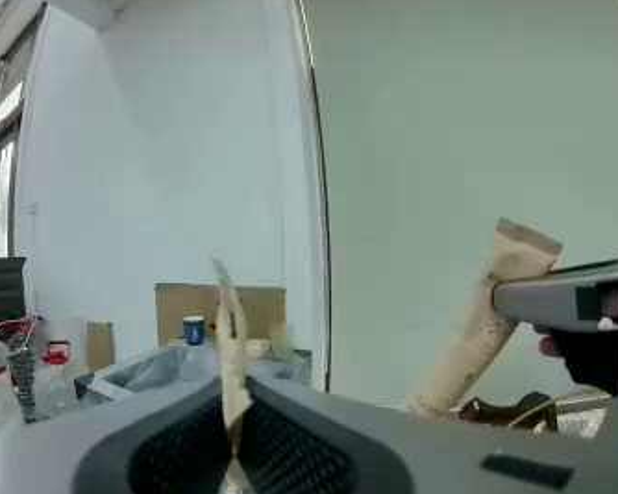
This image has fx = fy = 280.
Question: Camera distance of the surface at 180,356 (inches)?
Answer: Roughly 33.8 in

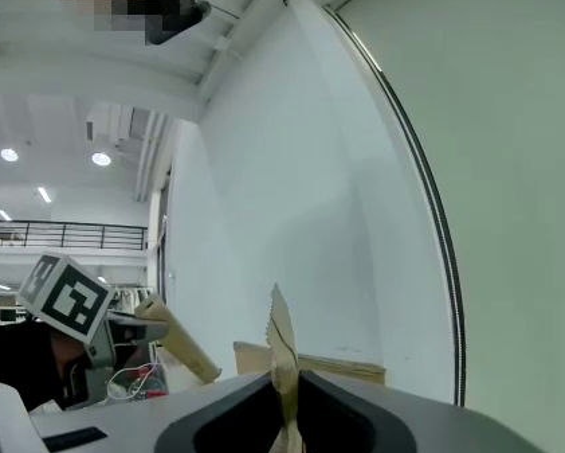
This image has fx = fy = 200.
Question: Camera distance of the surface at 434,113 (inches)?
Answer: Roughly 18.6 in

